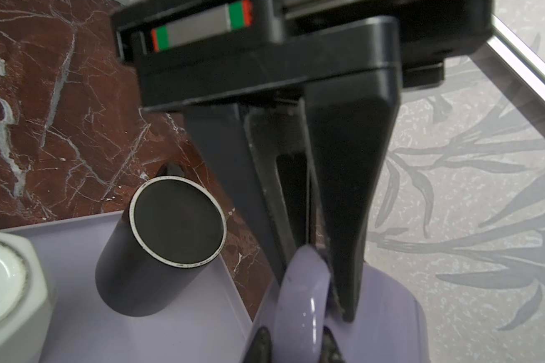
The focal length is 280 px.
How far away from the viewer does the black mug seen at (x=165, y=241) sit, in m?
Seen from the camera, the black mug seen at (x=165, y=241) lies at a depth of 0.210 metres.
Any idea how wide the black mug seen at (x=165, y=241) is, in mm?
Width-wise, the black mug seen at (x=165, y=241) comes in at 70 millimetres.
